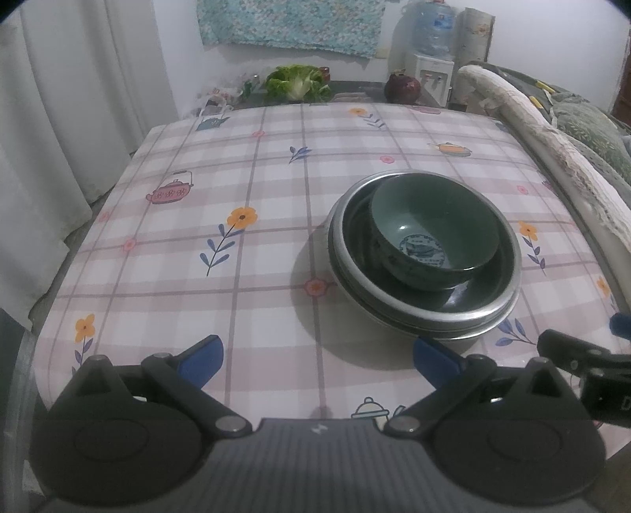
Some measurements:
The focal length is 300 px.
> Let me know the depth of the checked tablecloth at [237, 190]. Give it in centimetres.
It's roughly 36.5cm from the lens.
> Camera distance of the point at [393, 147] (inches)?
It's about 16.8in away.
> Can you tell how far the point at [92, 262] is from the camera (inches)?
I'd say 11.6in.
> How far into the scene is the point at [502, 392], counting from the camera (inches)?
It's about 3.1in away.
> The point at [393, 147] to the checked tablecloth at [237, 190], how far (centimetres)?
I'd say 25.0cm.
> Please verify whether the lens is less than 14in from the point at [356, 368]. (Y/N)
Y
